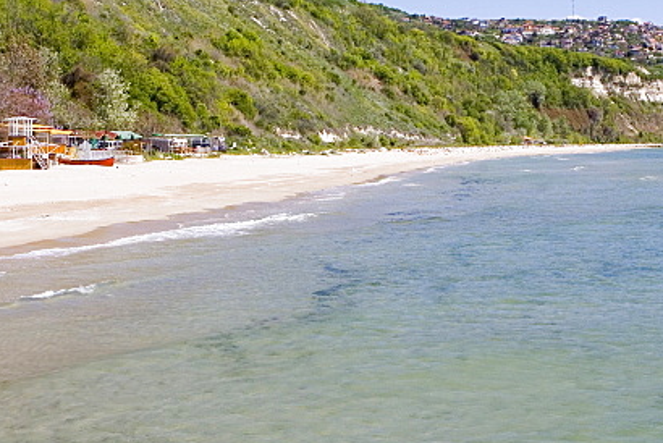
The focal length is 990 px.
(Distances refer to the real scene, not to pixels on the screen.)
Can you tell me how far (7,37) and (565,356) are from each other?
56.5m

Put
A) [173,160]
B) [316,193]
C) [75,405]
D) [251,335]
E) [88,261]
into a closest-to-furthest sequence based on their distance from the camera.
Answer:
[75,405] < [251,335] < [88,261] < [316,193] < [173,160]

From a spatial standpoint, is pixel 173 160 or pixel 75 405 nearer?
pixel 75 405

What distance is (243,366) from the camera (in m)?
9.36

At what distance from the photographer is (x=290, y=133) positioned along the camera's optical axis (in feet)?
250

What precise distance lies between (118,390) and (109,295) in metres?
4.74

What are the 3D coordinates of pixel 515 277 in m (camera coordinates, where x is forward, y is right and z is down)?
(15.00, 2.79, 0.82)

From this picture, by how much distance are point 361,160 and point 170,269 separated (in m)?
49.2

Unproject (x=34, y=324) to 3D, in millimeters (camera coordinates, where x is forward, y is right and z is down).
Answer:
(11205, -3246, 1094)

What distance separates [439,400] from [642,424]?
1623 millimetres

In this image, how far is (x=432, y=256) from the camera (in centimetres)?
1750

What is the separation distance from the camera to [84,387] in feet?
28.3

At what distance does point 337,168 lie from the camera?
177 ft

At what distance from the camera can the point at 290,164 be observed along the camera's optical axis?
56020mm

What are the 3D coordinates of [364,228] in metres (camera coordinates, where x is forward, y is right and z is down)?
(22.26, 0.76, 0.13)

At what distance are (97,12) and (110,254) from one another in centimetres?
6204

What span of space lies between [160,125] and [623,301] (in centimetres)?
5368

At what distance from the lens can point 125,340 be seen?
10.4 meters

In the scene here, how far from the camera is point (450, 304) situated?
1261 cm

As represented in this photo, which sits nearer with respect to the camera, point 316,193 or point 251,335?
point 251,335

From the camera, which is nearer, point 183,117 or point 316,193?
point 316,193

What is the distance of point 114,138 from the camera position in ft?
183

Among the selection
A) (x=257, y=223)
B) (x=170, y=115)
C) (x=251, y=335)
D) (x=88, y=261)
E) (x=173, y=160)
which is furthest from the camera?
(x=170, y=115)
